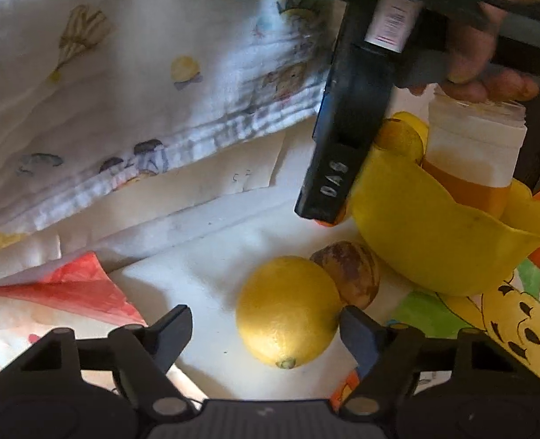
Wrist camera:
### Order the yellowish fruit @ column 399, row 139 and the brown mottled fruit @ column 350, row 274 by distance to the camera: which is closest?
the brown mottled fruit

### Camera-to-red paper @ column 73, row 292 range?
around 160 mm

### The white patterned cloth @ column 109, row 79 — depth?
around 117 mm

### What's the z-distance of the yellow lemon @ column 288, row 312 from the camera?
around 148 mm

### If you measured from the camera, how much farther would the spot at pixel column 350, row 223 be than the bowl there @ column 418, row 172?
around 120 mm

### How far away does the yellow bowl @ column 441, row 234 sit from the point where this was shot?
around 198 mm

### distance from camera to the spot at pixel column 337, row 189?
around 137 mm

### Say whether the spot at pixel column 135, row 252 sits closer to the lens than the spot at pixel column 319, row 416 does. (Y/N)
N

